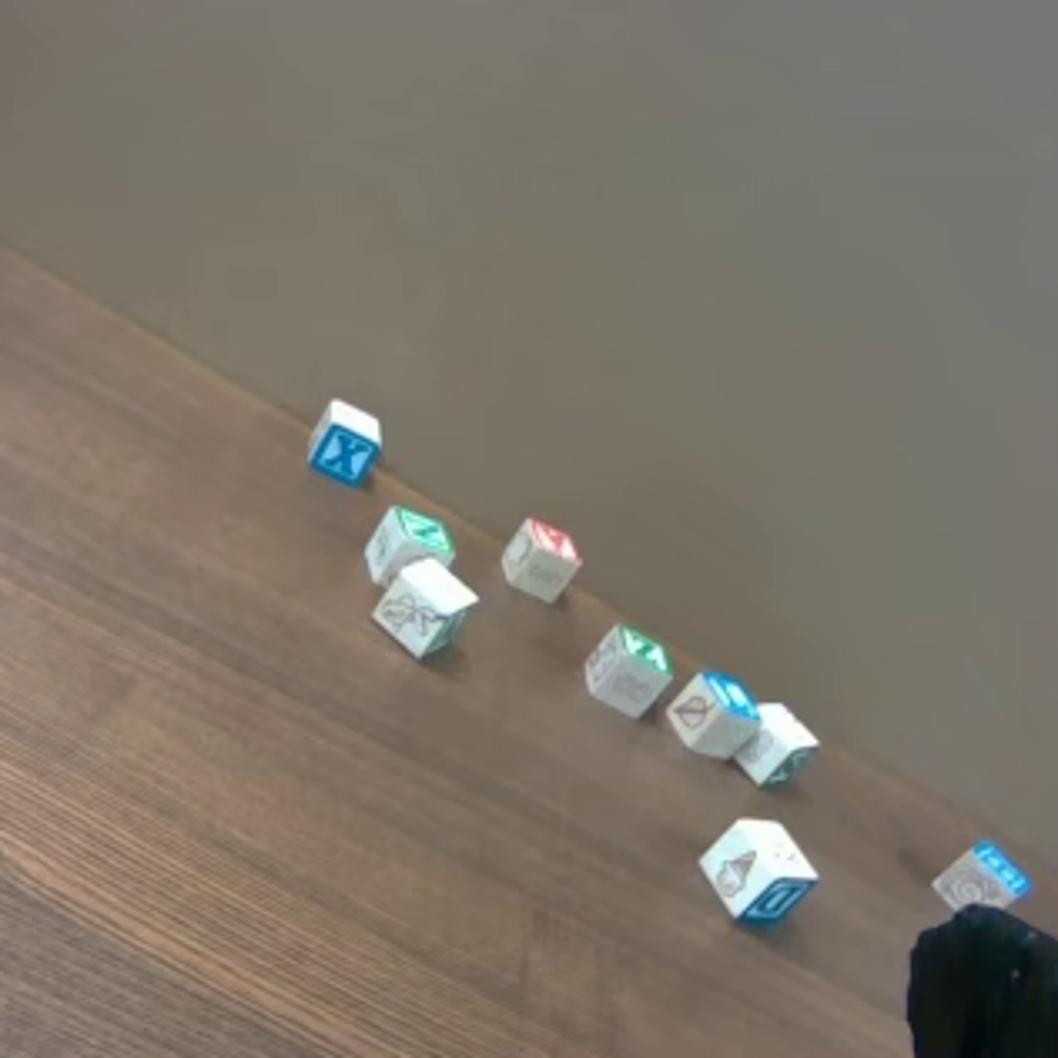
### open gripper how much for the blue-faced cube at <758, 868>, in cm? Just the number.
4.2

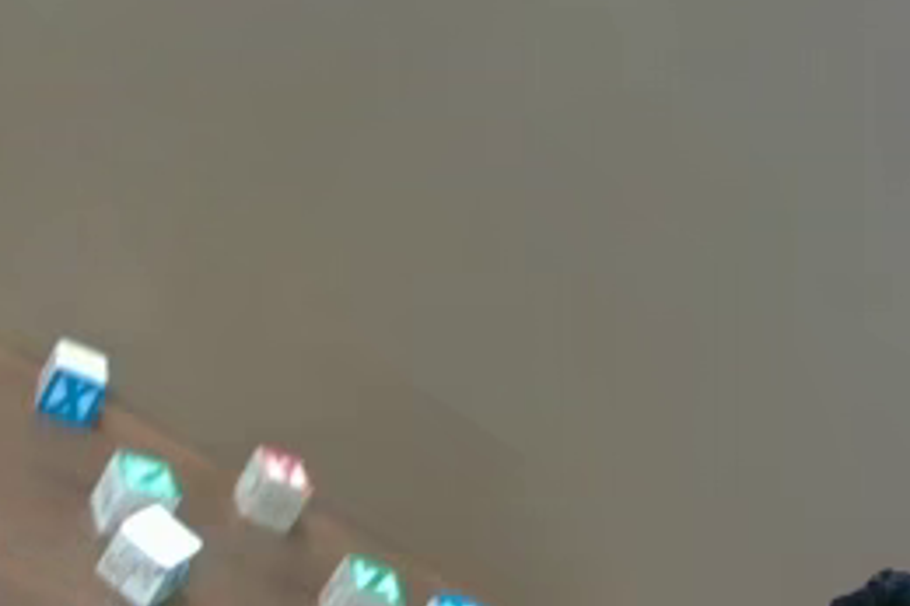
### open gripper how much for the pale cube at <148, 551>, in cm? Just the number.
3.9

